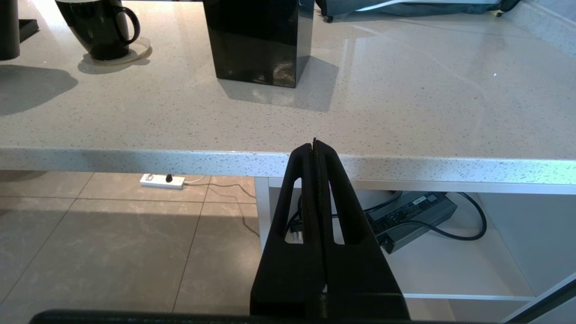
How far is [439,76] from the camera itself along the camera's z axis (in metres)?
0.500

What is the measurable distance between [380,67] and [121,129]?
0.429m

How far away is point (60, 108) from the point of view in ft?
1.318

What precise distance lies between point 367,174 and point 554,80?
1.354 feet

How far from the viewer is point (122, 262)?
1.225m

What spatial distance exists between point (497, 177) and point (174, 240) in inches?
49.62

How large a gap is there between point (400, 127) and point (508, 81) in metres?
0.264

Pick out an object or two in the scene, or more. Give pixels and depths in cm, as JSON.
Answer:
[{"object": "cup", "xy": [96, 27], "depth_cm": 46.6}]

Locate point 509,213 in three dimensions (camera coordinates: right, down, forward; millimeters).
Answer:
(559, 125, 725)

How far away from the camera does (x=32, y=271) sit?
120.2 cm

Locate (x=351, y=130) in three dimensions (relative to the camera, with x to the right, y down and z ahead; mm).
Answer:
(83, -45, 385)

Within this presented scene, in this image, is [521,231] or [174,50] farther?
[521,231]

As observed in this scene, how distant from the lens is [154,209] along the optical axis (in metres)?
1.418

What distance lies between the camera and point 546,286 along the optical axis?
25.47 inches

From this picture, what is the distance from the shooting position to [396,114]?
1.363 feet

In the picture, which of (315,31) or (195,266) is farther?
(195,266)

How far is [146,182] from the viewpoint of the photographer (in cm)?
149.7

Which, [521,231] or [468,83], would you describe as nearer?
[468,83]
